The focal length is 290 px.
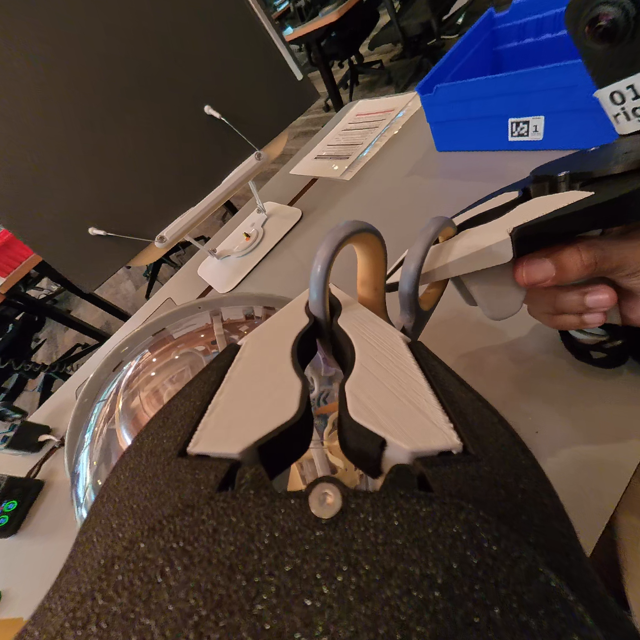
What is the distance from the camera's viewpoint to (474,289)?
161mm

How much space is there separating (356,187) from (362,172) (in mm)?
44

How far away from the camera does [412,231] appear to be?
0.403m

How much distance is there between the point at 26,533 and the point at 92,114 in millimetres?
589

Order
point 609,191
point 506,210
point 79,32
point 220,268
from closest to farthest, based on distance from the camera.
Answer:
point 609,191 → point 506,210 → point 79,32 → point 220,268

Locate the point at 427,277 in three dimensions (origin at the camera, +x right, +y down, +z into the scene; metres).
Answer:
(0.059, -0.023, 0.155)

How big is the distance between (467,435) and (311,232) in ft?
1.611

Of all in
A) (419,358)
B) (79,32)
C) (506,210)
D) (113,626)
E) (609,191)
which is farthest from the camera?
(79,32)

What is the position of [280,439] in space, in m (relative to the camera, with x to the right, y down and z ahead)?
(-0.009, 0.028, 0.068)

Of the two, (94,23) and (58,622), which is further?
(94,23)

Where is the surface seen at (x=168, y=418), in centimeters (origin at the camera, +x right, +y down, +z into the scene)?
(-3.7, 2.4, 7.2)

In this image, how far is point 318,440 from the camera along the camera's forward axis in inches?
5.85

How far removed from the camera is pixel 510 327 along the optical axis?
0.896 ft

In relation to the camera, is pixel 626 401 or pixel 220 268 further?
pixel 220 268

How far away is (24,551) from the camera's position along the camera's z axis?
416 mm

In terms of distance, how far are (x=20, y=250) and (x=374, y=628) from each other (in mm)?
1878

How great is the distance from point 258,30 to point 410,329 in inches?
19.65

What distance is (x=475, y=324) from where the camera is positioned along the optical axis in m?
0.290

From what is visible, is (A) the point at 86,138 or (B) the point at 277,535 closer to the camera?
(B) the point at 277,535

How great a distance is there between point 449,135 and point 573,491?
18.38 inches

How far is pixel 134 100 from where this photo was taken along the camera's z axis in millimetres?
389

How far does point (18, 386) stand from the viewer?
97.57 inches

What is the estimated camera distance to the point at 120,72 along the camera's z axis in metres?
0.378
